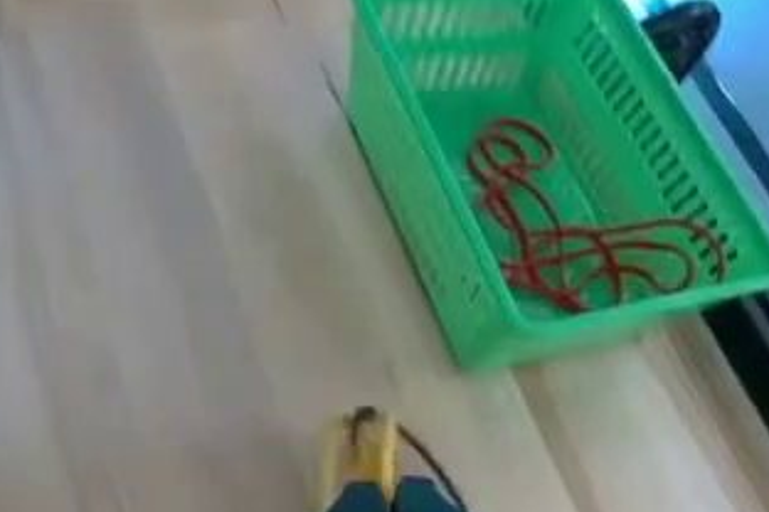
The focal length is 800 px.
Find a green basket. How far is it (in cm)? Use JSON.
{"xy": [563, 158], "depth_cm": 33.9}
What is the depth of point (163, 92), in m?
0.309
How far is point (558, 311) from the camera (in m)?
0.307
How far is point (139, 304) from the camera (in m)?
0.266
